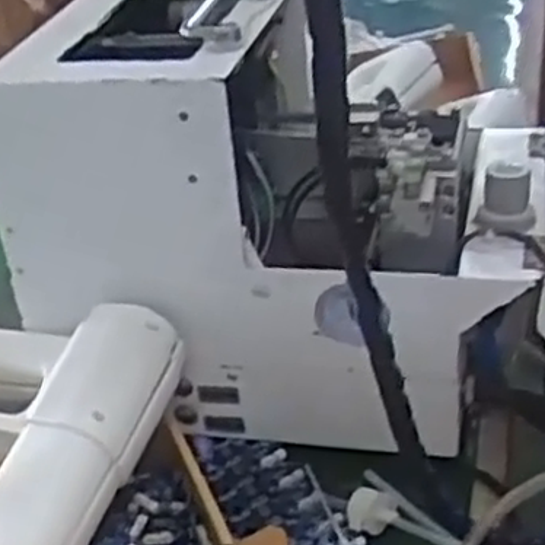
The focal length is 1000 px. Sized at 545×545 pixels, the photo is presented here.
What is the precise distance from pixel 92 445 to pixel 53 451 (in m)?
0.02

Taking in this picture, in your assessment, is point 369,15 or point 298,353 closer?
point 298,353

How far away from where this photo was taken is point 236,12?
2.355 feet

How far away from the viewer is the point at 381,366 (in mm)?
459

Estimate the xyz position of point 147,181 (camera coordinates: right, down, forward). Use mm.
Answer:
(-76, -55, 614)

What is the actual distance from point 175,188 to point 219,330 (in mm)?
105

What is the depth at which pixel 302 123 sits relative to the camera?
0.70 m

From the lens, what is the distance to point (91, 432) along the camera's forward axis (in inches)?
22.62

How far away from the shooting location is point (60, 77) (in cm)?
59.7

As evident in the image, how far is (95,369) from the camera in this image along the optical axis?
1.977 feet

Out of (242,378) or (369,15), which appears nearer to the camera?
(242,378)

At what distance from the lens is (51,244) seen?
0.65m

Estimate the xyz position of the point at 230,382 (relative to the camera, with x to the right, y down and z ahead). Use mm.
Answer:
(-28, 75, 681)

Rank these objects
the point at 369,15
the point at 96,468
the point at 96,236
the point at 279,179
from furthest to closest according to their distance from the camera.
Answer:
the point at 369,15 > the point at 279,179 > the point at 96,236 > the point at 96,468

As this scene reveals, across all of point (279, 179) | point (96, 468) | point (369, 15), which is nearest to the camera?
point (96, 468)

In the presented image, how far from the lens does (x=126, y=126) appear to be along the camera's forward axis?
59.3 centimetres

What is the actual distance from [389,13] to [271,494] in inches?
46.83

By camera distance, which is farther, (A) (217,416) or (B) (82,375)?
(A) (217,416)

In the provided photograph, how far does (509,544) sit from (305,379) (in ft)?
0.56

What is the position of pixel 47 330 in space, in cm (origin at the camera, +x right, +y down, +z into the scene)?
(-15.6, 4.0, 68.6)

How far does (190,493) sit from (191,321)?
11.3 centimetres

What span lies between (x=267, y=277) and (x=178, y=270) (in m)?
0.06

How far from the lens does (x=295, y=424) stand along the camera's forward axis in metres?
0.69
